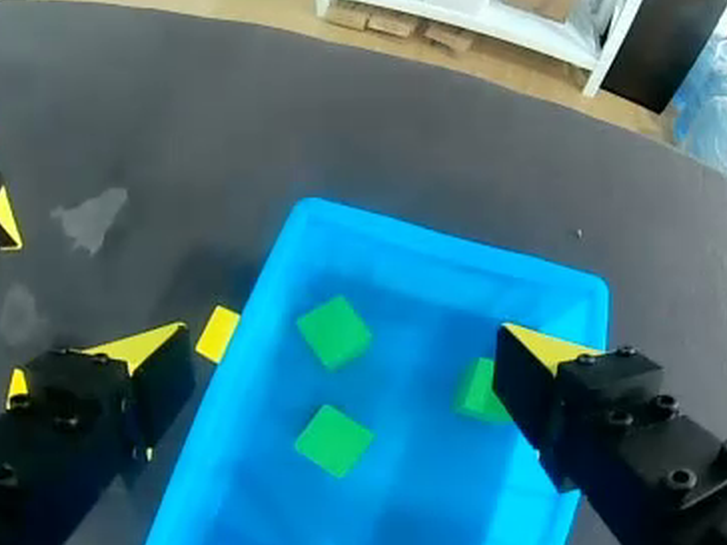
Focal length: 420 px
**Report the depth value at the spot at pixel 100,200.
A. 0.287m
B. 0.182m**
A

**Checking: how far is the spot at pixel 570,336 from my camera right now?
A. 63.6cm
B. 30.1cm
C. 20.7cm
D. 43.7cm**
C

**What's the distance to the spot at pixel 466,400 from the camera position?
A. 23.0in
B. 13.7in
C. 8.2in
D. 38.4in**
C

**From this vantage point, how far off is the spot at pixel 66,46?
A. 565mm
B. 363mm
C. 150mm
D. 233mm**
B

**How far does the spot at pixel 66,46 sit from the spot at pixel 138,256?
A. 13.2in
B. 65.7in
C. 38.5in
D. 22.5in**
A

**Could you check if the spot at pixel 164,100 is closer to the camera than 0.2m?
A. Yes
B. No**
B

